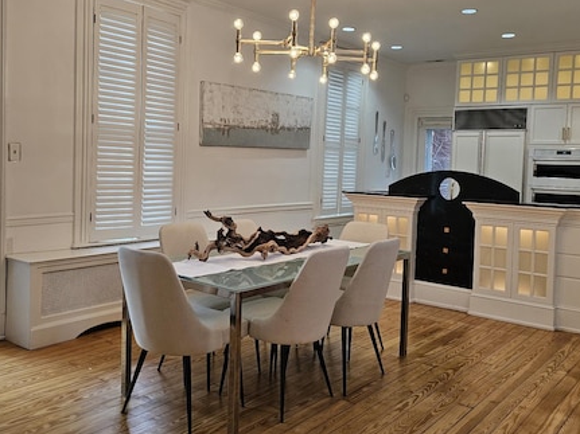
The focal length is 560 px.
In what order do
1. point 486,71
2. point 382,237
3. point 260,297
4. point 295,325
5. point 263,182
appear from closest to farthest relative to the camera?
point 295,325 → point 260,297 → point 382,237 → point 263,182 → point 486,71

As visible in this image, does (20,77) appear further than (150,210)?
No

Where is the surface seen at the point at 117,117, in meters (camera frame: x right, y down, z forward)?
(-1.41, -0.82, 4.47)

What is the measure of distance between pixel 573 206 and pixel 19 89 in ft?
14.4

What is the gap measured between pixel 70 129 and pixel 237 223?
4.80 ft

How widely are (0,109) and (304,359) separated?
8.78 ft

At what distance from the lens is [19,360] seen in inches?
138

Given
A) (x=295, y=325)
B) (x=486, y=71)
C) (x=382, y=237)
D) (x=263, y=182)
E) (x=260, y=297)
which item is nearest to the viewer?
(x=295, y=325)

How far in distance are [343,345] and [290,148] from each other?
10.9ft

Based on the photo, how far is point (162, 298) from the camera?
2.57m

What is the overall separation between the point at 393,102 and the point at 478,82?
1212 mm

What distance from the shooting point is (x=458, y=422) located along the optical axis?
3030 millimetres

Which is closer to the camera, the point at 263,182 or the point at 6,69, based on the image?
the point at 6,69

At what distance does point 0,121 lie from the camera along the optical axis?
366 centimetres

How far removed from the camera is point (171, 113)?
4.94 metres

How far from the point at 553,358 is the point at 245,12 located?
4080 mm

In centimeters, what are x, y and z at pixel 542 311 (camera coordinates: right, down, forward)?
(207, 76, 488)

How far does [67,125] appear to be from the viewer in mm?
4095

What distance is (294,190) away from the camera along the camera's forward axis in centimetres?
647

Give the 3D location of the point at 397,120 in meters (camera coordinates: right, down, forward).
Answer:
(1.59, -1.45, 8.44)

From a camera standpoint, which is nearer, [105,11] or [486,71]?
[105,11]

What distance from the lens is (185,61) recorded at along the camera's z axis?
5017mm

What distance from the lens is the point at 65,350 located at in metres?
3.77
